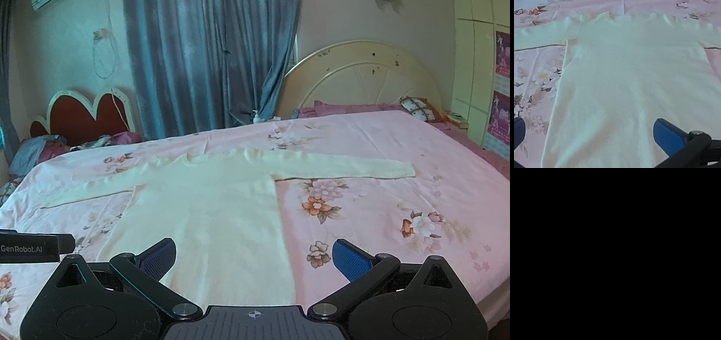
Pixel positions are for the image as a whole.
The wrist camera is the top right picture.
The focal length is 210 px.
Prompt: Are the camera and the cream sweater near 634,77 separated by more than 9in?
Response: yes

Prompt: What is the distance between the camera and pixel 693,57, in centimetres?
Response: ~51.2cm

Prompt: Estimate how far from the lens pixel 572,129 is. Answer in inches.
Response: ~13.8in

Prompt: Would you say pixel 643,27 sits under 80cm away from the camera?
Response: yes

